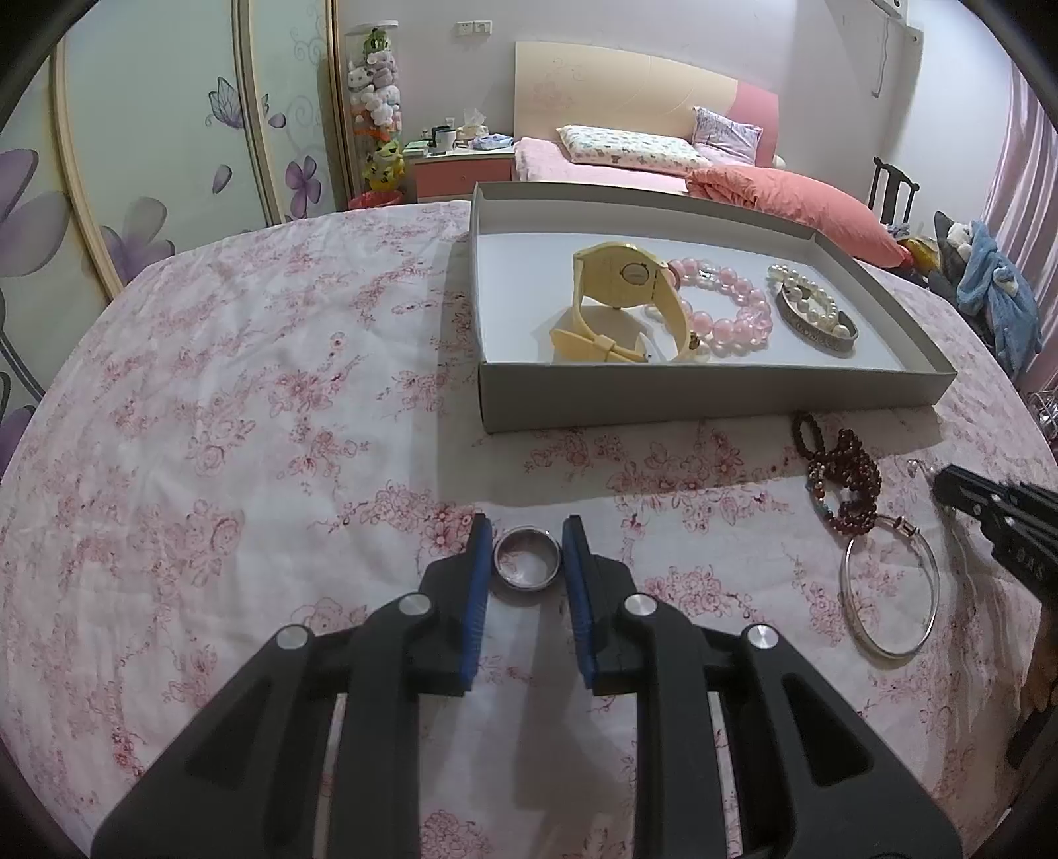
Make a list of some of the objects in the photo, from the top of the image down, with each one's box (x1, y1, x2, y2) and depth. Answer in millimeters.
- white patterned pillow: [692, 107, 763, 166]; 1517 mm
- white patterned pillow: [557, 125, 706, 176]; 1377 mm
- pink nightstand: [409, 147, 514, 202]; 1534 mm
- coral pink pillow: [686, 165, 905, 268]; 865 mm
- yellow wristwatch: [550, 242, 690, 363]; 187 mm
- pink bead bracelet: [669, 258, 773, 350]; 200 mm
- dark red bead bracelet: [792, 412, 881, 536]; 146 mm

